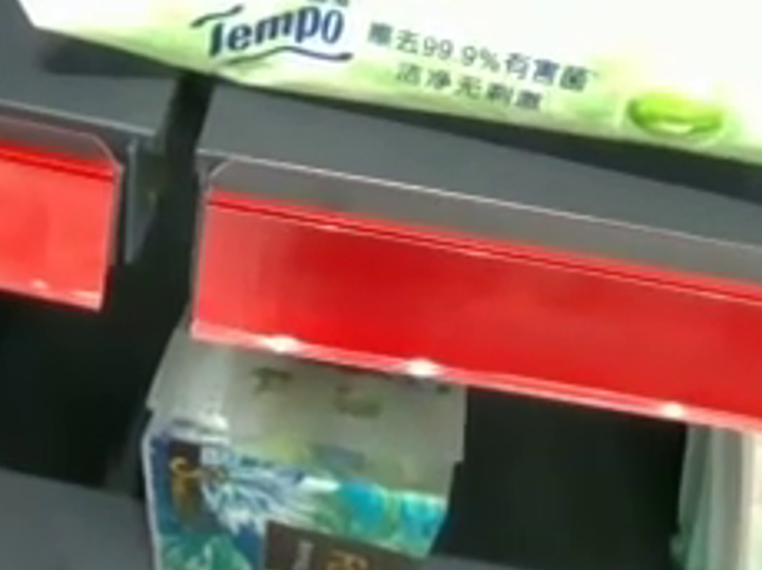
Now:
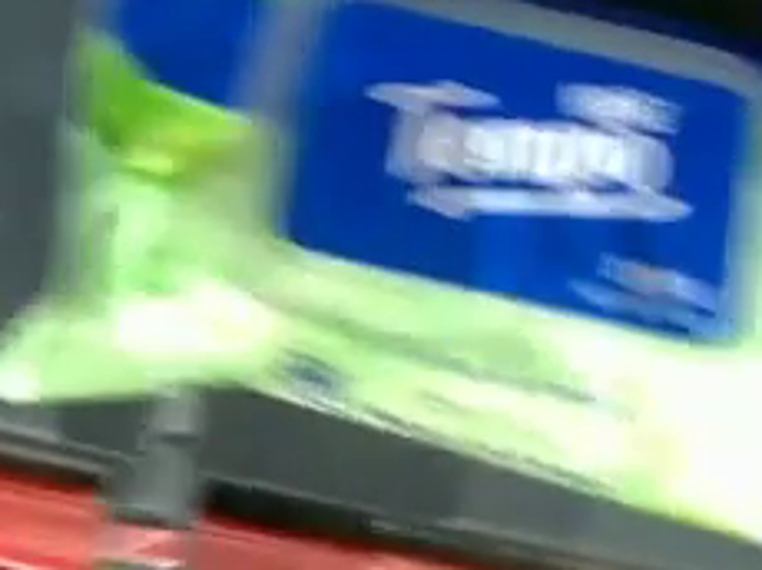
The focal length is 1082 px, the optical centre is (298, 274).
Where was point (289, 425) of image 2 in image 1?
[298, 114]
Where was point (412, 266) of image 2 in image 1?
out of view
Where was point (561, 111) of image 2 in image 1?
out of view
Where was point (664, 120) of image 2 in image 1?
out of view
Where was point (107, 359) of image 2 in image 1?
out of view
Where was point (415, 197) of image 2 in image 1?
out of view
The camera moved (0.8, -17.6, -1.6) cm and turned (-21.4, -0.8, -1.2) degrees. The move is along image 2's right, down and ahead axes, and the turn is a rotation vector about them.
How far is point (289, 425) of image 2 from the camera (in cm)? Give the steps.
Same point in image 1: (298, 114)
Lens distortion: small
Corrected for the turn = (298, 114) rotated by (21.4, 0.8, 1.2) degrees = (323, -346)
Shift in y = -346 - 425 = -771 px
Pixels from centre = -346 - 274 = -620 px
Depth = (focal length * move down - pixels from centre * move ahead) / shift = (1082 * (-17.6) - (-620) * (-1.6)) / (-771) = (-19043.2 - 992) / (-771) = -20035.2 / (-771) = 26.0 cm
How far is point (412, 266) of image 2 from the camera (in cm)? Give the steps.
Same point in image 1: out of view, so can't triangulate
Depth: about 21.5 cm
